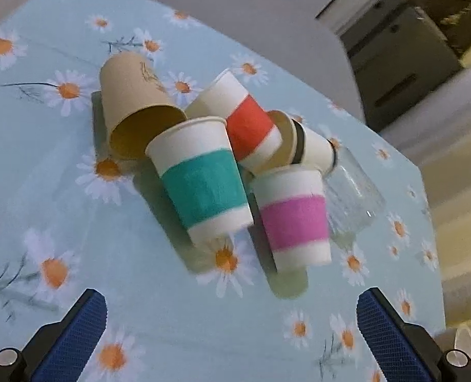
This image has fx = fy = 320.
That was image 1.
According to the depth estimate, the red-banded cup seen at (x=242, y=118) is 11.5 inches from the camera.
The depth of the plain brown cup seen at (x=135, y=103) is 8.9 inches.
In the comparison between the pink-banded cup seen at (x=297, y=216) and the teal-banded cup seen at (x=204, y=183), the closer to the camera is the teal-banded cup.
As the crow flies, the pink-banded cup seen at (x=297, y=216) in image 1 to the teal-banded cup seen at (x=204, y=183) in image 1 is 3.6 inches.
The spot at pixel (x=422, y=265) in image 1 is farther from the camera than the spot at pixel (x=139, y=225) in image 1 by 8.7 inches.
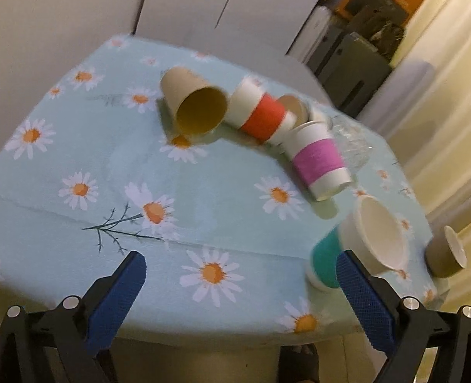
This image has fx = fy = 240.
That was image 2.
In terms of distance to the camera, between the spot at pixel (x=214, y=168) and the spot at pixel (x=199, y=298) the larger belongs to the spot at pixel (x=214, y=168).
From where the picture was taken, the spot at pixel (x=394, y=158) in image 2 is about 22.8 inches away.
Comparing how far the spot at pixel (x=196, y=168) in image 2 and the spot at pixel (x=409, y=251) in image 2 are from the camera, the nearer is the spot at pixel (x=196, y=168) in image 2.
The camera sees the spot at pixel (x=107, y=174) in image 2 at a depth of 8.2 inches.
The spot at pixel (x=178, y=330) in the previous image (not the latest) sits 9.1 inches from the camera.
